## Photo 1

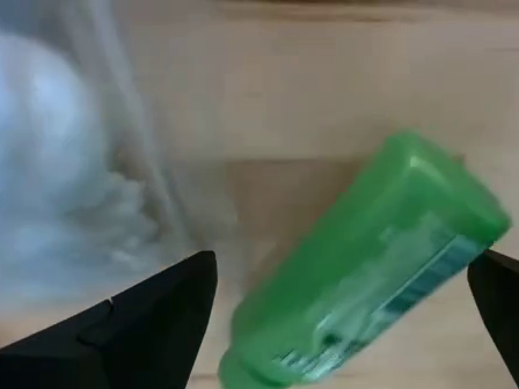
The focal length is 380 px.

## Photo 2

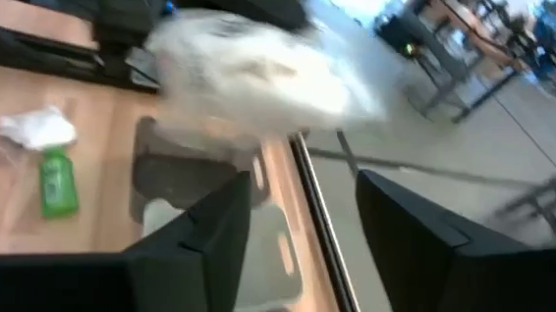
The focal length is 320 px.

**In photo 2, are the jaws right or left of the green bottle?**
Right

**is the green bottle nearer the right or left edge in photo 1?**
Right

